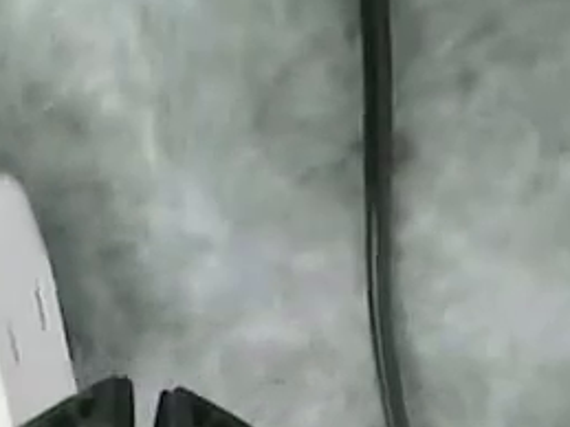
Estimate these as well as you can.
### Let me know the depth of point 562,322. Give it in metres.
0.161

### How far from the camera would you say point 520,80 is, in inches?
5.7

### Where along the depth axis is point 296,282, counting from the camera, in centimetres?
15.8

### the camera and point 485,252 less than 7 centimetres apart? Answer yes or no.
No

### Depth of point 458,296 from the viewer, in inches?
6.3

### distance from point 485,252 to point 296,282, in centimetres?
2.9

